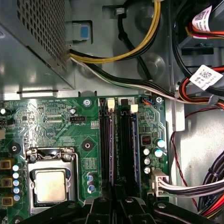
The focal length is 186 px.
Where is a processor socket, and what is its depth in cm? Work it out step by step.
Position in the image: (51, 184)
Edges: (50, 170), (50, 202)
Apparent size = 202 - 170 = 32 px
Physical size ≈ 3.3 cm
Distance = focal length × physical size / apparent size = 186 × 3.3 / 32 = 19.2 cm
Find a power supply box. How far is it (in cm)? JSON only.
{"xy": [4, 42], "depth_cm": 6.8}
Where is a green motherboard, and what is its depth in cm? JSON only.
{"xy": [46, 117], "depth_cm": 19.0}
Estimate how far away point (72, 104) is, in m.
0.190
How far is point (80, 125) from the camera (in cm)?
19.0
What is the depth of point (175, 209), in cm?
8.9
